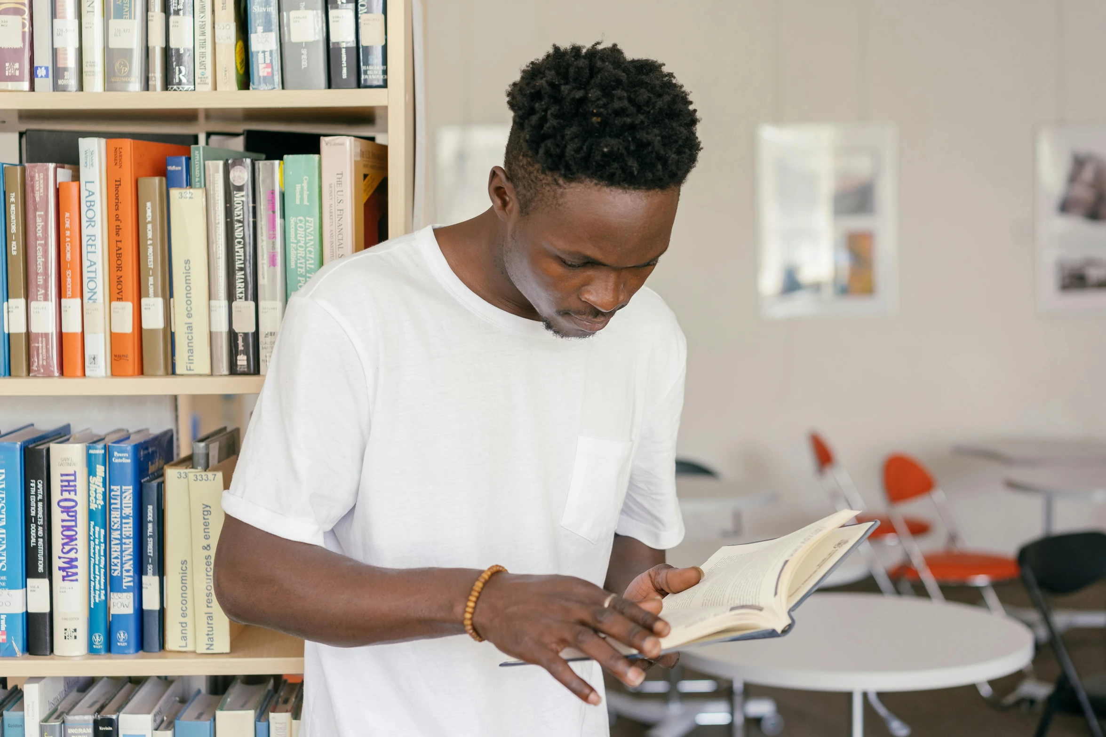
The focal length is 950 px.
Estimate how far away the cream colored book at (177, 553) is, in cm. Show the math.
Edge pixels: (178, 459), (180, 651)
Real span ≈ 28.8 cm
Span in the image = √((180 - 178)² + (651 - 459)²) = 192 px
Distance from the camera = focal length × real span / span in the image = 950 × 28.8 / 192 = 142.5 cm
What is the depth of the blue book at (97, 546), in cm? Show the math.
Edge pixels: (98, 440), (97, 654)
Real span ≈ 32.2 cm
Span in the image = √((98 - 97)² + (654 - 440)²) = 214 px
Distance from the camera = focal length × real span / span in the image = 950 × 32.2 / 214 = 142.9 cm
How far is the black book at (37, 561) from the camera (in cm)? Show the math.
Edge pixels: (36, 444), (40, 654)
Real span ≈ 31.4 cm
Span in the image = √((40 - 36)² + (654 - 444)²) = 210 px
Distance from the camera = focal length × real span / span in the image = 950 × 31.4 / 210 = 142.0 cm
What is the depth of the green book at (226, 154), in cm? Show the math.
Edge pixels: (190, 157), (264, 157)
Real span ≈ 10.8 cm
Span in the image = 264 - 190 = 74 px
Distance from the camera = focal length × real span / span in the image = 950 × 10.8 / 74 = 138.6 cm
